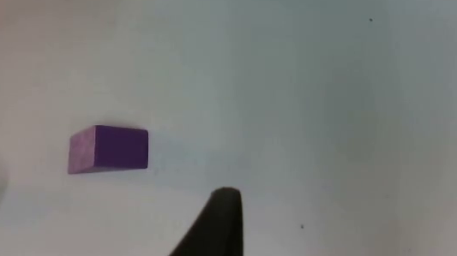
Need the block's length.
57 mm.
What would you say the width of the block is?
31 mm.
From this vantage point, how far off is the block?
366 mm.
